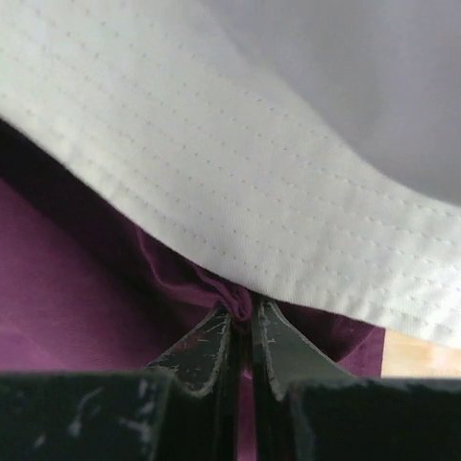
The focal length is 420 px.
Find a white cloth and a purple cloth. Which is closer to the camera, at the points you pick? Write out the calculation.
White cloth: at (119, 79), depth ≈ 11.7 cm
Purple cloth: at (0, 287), depth ≈ 14.9 cm
Comparison: 11.7 < 14.9
Closer: white cloth
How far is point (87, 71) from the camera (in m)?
0.12
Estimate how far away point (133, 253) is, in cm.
15.3
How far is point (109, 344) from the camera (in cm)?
15.6
